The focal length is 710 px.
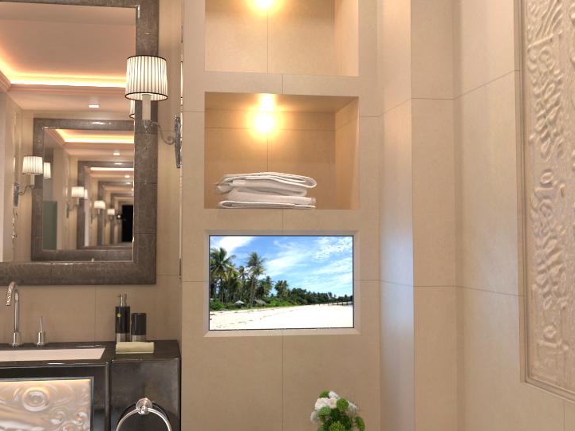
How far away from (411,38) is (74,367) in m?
1.65

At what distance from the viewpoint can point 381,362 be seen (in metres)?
2.73

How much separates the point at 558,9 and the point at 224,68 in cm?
156

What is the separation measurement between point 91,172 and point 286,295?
3.39 ft

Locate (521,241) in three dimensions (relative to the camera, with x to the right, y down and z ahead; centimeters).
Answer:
(66, 7, 201)

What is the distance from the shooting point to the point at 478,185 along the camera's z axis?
88.7 inches

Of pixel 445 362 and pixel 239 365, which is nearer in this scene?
pixel 445 362

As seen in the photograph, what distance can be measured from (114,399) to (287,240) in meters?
0.86

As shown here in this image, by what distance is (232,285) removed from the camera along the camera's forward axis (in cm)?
268

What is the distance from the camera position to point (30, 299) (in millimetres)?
2995

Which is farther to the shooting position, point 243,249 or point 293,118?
point 293,118

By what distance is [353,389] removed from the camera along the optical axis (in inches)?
108

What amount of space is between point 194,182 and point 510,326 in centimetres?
124

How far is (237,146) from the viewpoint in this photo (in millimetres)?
3058

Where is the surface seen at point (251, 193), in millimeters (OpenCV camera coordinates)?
(-137, -82, 2694)

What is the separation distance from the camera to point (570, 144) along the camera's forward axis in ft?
5.93

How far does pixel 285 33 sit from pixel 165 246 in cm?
108

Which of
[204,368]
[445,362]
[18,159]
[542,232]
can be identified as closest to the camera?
[542,232]

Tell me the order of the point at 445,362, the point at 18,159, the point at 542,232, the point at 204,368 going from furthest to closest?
1. the point at 18,159
2. the point at 204,368
3. the point at 445,362
4. the point at 542,232

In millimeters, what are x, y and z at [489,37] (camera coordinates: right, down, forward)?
(620, -547, 2183)

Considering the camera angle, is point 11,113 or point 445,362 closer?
point 445,362

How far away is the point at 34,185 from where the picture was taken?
299cm

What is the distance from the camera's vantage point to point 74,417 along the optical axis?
2.52m
